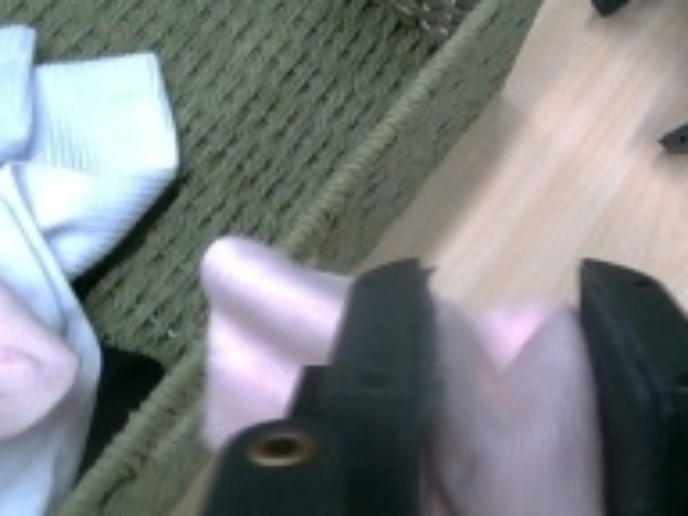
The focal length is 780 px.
closest to cam between the pink sock near x=510, y=453 and the spot at pixel x=51, y=234? Use a full sentence. It may not be in the frame, in which case answer "null".
Comparing the pink sock near x=510, y=453 and the spot at pixel x=51, y=234, the smaller distance from the camera belongs to the pink sock near x=510, y=453.
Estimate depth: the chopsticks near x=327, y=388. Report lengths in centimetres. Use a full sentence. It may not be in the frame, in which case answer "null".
null
